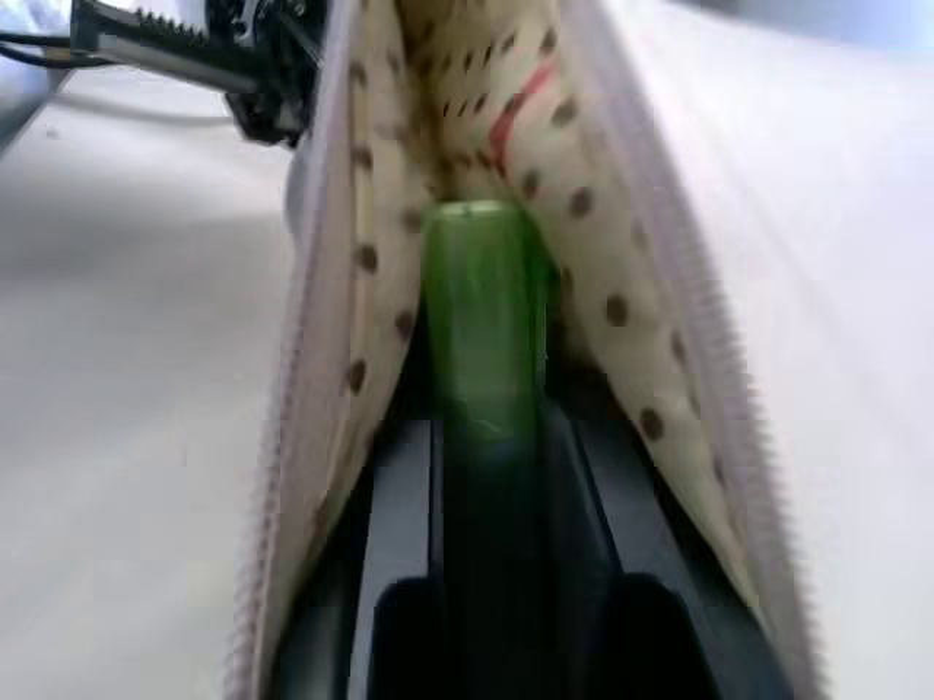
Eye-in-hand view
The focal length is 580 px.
the green marker at pixel (485,381)_width: 1.5 centimeters
est. length of the green marker at pixel (485,381): 3.1 centimeters
